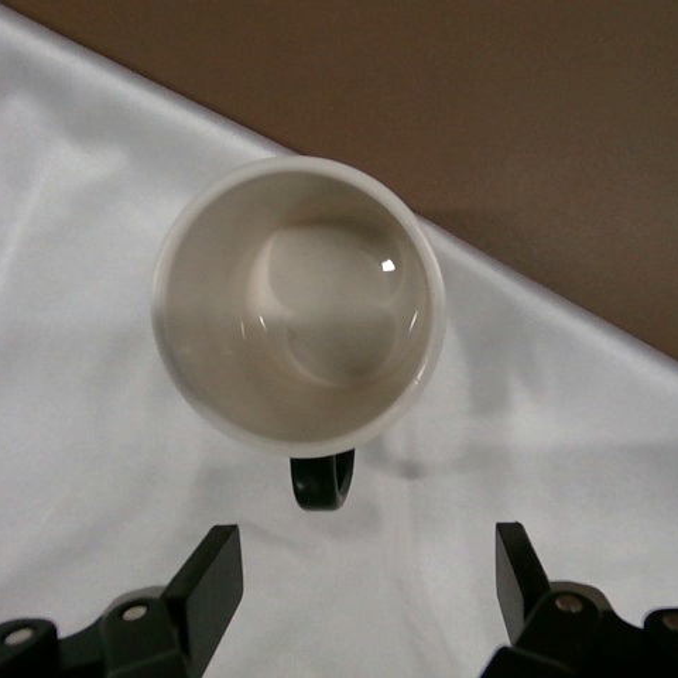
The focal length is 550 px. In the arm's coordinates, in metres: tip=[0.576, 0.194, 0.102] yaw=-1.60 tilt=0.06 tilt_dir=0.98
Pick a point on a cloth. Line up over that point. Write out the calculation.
Cloth: pixel (369, 544)
Spot straight below the gripper: (389, 450)
Error right in the image ≈ -0.011 m
Error up in the image ≈ -0.047 m
Image right, in the arm's axes = (cos(yaw), sin(yaw)) = (cos(-1.60), sin(-1.60)) = (-0.029, -1.000)
Image up, in the arm's axes = (-sin(yaw), cos(yaw)) = (1.000, -0.029)
Move = error right * image right + error up * image up = -0.011 * (-0.029, -1.000) + (-0.047) * (1.000, -0.029) = (-0.047, 0.012) m
New position = tip + move = (0.576, 0.194) + (-0.047, 0.012) = (0.529, 0.206) m
Length of the move = sqrt((-0.047)^2 + 0.012^2) = 0.049 m
Lined up before the move (within 0.02 m)? 0.049 >= 0.02, so no
